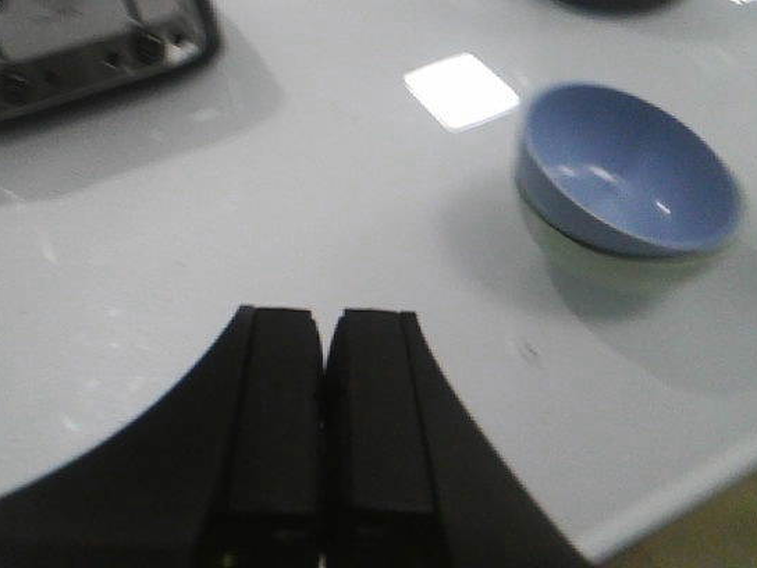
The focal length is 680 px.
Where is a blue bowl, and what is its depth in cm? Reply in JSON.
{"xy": [612, 170], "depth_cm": 47.3}
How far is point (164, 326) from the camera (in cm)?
44.3
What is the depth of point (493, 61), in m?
0.633
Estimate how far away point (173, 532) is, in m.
0.061
